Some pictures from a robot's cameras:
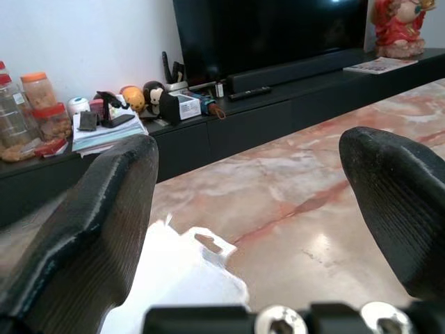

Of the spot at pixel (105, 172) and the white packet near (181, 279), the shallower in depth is the spot at pixel (105, 172).
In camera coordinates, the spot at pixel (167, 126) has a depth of 39.4 in.
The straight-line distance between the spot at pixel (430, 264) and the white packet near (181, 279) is 6.4 in.
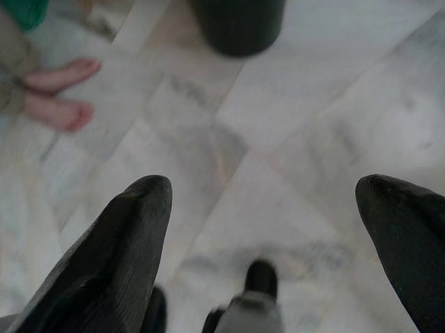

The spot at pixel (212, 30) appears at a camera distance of 28.1 in.
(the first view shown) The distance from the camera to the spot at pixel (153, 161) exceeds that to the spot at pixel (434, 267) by 1.3 in.
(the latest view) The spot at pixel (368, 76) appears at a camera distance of 28.7 in.
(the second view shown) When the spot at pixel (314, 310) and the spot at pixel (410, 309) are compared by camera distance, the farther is the spot at pixel (314, 310).
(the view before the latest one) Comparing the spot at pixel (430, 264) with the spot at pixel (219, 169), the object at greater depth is the spot at pixel (219, 169).
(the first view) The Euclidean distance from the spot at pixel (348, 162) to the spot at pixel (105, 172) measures 3.0 in.
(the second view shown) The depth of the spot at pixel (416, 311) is 2.8 in.
